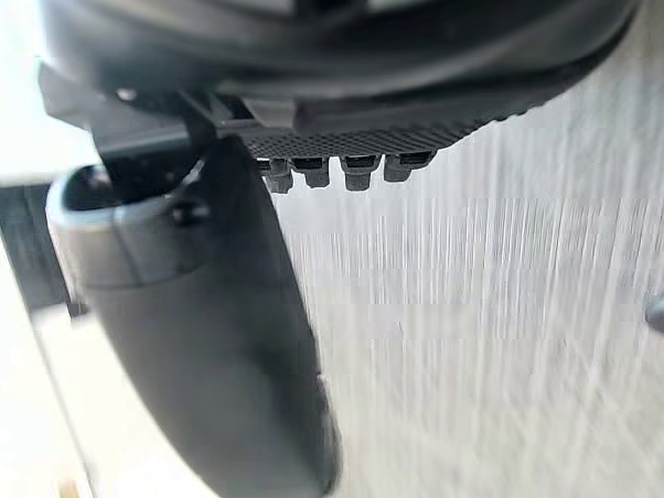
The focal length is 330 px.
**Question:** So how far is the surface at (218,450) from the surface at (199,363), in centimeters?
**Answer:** 1.8

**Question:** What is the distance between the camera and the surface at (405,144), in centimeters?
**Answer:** 7.8

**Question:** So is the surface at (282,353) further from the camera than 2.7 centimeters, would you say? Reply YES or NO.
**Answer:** YES

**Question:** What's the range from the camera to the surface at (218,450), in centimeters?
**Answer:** 5.8

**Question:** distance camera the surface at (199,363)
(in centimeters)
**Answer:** 5.3

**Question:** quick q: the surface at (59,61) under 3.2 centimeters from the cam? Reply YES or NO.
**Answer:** NO

